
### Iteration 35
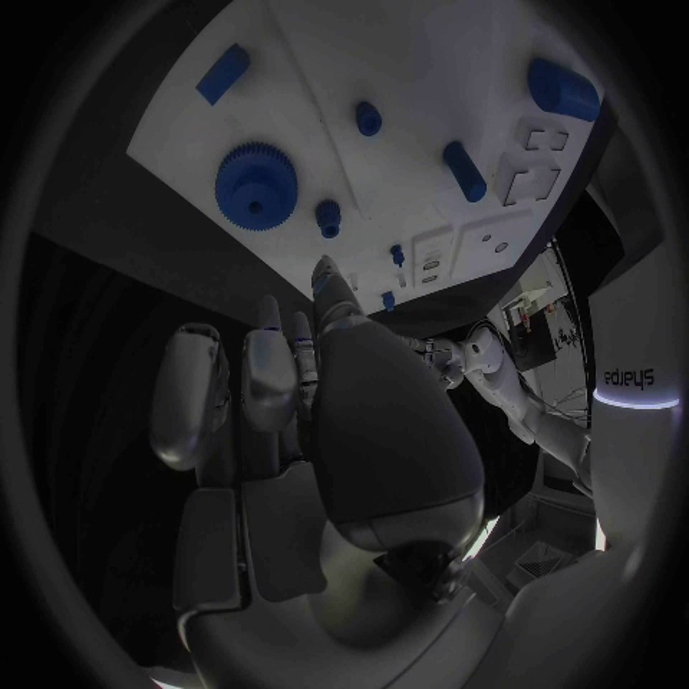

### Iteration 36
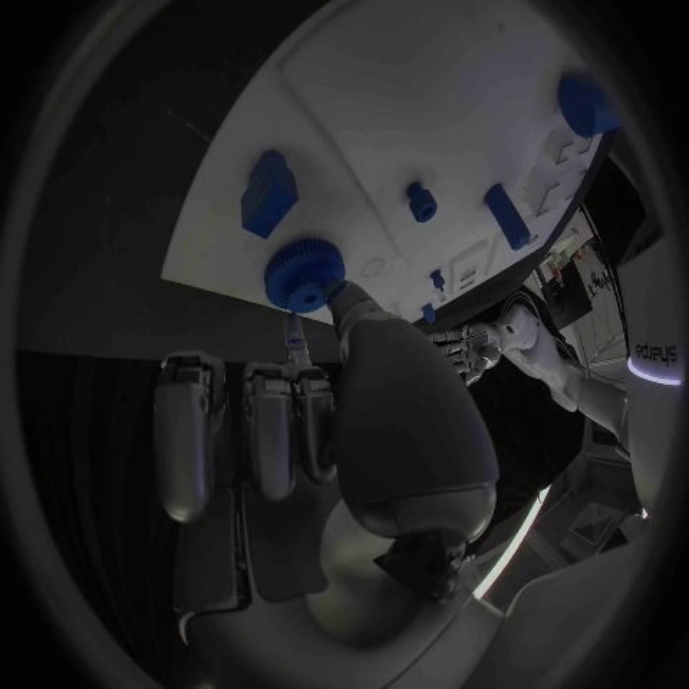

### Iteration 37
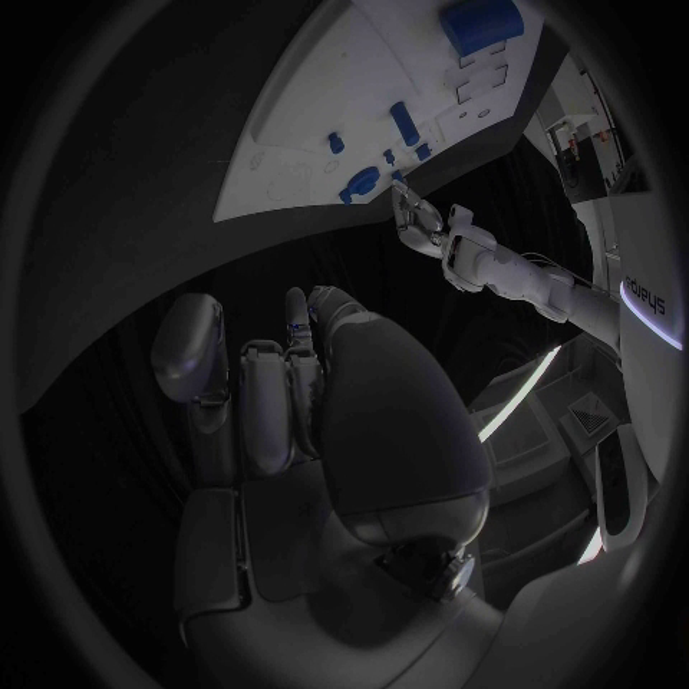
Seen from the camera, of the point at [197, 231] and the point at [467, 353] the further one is the point at [467, 353].
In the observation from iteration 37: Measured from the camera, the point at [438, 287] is 92.5cm away.
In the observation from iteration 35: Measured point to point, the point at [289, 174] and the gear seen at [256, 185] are 2.4cm apart.
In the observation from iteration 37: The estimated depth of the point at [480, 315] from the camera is 96.3cm.
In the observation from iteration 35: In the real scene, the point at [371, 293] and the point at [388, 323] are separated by 17.0cm, point to point.
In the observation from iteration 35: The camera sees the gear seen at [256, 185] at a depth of 10.2cm.
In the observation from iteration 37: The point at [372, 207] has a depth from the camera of 52.4cm.
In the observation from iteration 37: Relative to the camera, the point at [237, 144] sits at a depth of 11.9cm.
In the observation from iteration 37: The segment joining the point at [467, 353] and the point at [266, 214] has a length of 120.0cm.
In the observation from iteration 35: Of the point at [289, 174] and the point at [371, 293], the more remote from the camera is the point at [371, 293].
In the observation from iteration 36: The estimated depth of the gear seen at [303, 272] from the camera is 12.2cm.
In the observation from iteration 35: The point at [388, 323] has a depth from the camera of 46.6cm.
